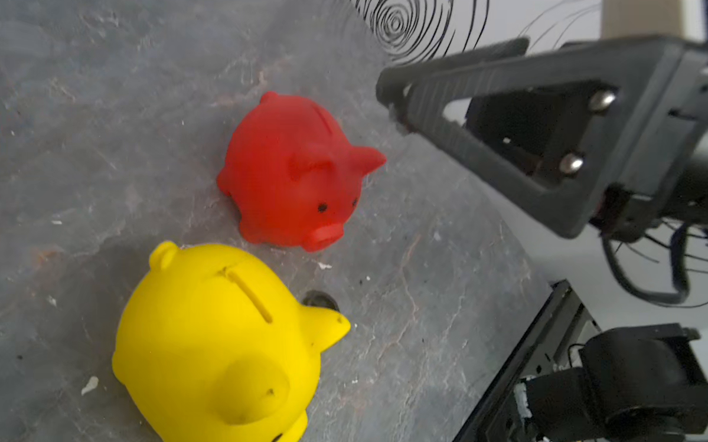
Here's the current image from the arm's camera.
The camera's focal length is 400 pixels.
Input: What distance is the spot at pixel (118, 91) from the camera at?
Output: Looking through the camera, the spot at pixel (118, 91) is about 0.319 metres away.
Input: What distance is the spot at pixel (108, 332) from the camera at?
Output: Looking through the camera, the spot at pixel (108, 332) is about 0.223 metres away.
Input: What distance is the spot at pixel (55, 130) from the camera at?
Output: Looking through the camera, the spot at pixel (55, 130) is about 0.264 metres away.
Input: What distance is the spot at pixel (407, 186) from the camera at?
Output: Looking through the camera, the spot at pixel (407, 186) is about 0.554 metres away.
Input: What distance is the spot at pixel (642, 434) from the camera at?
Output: Looking through the camera, the spot at pixel (642, 434) is about 0.367 metres away.
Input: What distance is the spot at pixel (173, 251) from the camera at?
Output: Looking through the camera, the spot at pixel (173, 251) is about 0.196 metres away.
